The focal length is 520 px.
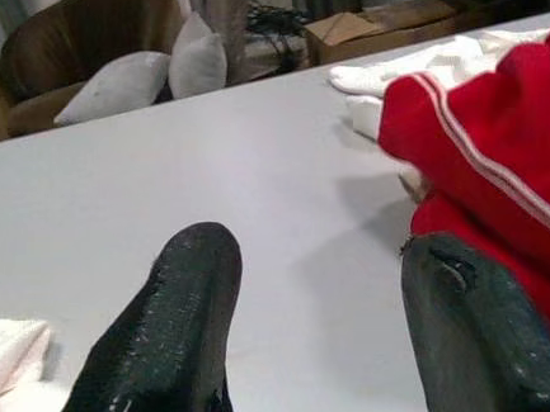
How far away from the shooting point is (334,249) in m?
0.330

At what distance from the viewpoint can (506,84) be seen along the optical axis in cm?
26.8

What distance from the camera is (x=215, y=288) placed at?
0.077 meters

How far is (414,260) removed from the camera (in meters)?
0.092

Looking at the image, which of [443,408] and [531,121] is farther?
[531,121]

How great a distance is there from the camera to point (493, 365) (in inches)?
2.48

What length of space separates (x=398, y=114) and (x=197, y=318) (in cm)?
27.2

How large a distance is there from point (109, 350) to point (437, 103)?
0.261m

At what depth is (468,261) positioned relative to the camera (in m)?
0.080

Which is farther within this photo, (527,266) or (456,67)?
(456,67)

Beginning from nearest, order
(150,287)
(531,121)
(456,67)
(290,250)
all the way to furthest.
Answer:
(150,287)
(531,121)
(290,250)
(456,67)

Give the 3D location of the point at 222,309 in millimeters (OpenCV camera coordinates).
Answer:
(-8, 16, 81)

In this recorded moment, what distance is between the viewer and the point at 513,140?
0.249 m

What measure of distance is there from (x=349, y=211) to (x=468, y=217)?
0.316ft

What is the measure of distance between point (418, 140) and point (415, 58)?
28.2 cm

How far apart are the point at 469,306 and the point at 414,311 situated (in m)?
0.026

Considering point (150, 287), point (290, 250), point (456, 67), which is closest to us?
point (150, 287)

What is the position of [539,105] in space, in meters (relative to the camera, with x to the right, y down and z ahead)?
(0.126, -0.048, 0.245)

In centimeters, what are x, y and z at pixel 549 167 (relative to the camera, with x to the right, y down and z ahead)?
(12.5, -1.7, 23.4)

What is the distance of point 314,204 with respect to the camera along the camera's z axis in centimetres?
37.7

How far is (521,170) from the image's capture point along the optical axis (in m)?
0.240

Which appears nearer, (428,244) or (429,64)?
(428,244)

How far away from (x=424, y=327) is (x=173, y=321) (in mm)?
46
